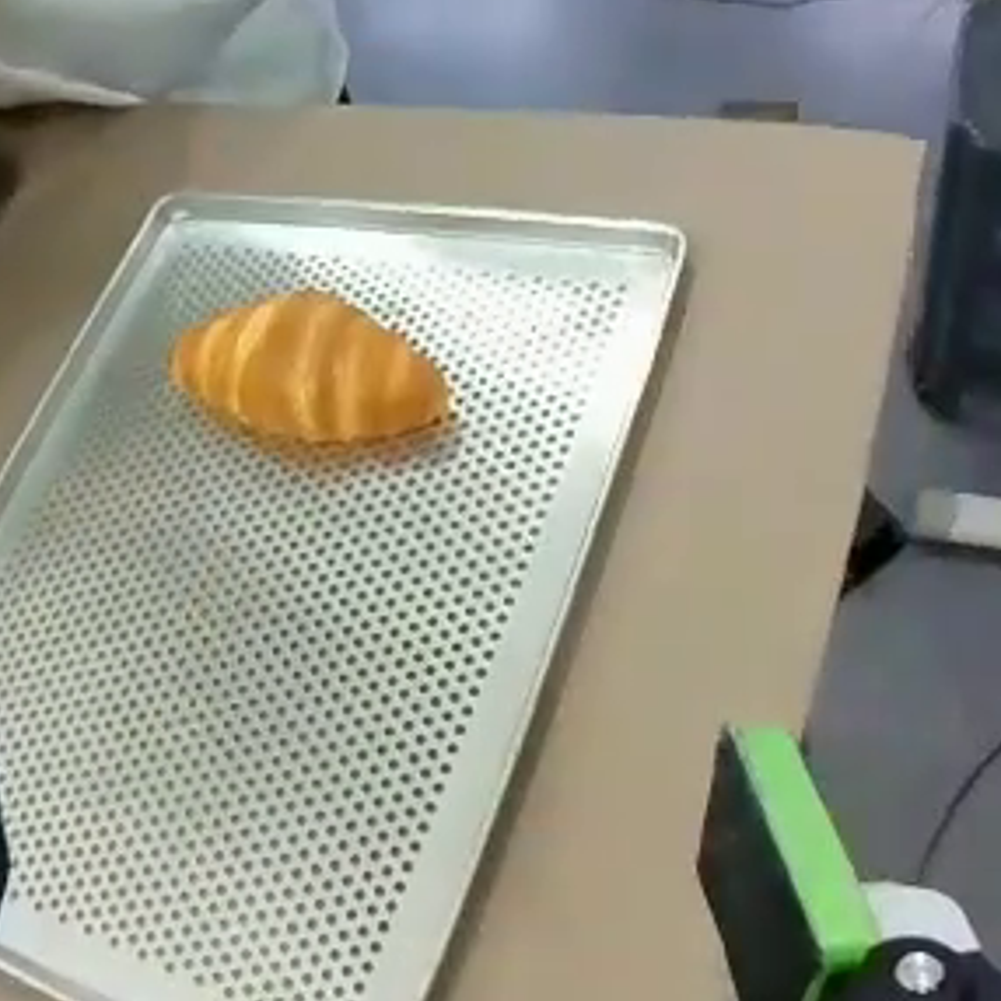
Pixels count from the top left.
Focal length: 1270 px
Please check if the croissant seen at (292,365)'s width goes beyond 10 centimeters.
no

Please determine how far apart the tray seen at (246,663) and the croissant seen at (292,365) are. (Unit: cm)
13 centimeters

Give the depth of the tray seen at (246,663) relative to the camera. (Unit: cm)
53 centimeters

